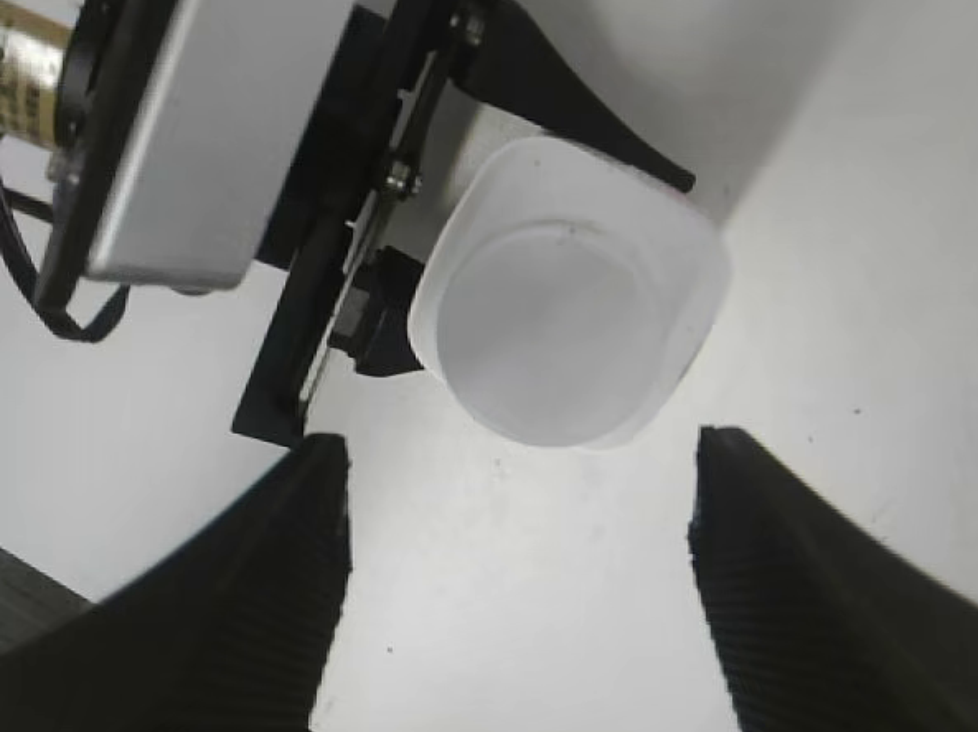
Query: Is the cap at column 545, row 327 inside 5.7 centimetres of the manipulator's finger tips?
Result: Yes
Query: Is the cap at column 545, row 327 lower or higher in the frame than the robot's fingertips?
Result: Higher
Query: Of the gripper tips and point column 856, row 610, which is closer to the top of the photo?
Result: The gripper tips
